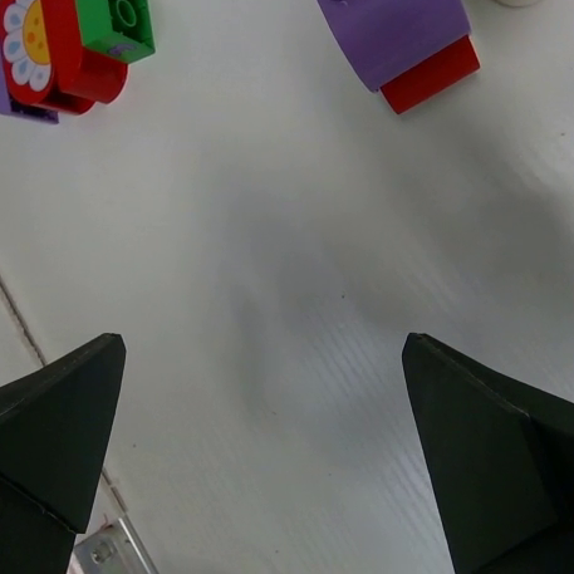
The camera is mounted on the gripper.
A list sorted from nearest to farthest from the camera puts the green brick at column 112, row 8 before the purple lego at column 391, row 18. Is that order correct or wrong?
wrong
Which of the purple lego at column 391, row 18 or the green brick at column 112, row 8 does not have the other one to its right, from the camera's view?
the purple lego
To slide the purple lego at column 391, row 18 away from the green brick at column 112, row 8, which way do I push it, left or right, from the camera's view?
right
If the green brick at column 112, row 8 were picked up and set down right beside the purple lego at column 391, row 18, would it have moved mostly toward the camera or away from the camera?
toward the camera
